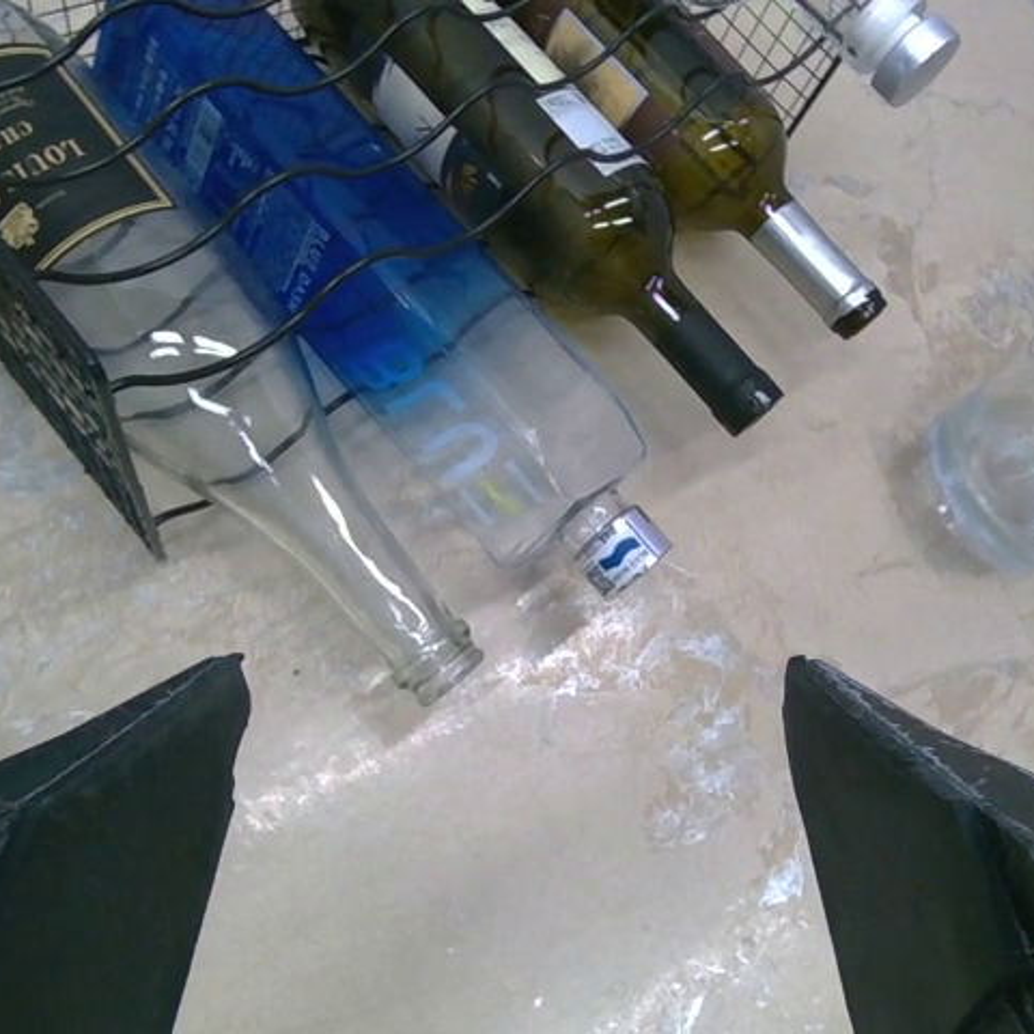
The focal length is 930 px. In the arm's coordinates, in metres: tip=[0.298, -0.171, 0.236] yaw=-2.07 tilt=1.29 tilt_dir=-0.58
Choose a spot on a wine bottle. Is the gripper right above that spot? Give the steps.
Wine bottle: at (673, 70)
Where the gripper would land: (367, 837)
Gap right in the picture ≈ 0.103 m
Gap up in the picture ≈ 0.337 m
Picture right, in the arm's axes = (cos(yaw), sin(yaw)) = (cos(-2.07), sin(-2.07)) = (-0.479, -0.878)
Picture up, in the arm's axes = (-sin(yaw), cos(yaw)) = (0.878, -0.479)
Move = gap right × picture right + gap up × picture up = 0.103 × (-0.479, -0.878) + 0.337 × (0.878, -0.479) = (0.247, -0.252) m
New position = tip + move = (0.298, -0.171) + (0.247, -0.252) = (0.545, -0.423) m
Distance to move = √(0.247² + (-0.252)²) = 0.353 m
Lined up (within 0.02 m)? 0.353 ≥ 0.02, so no
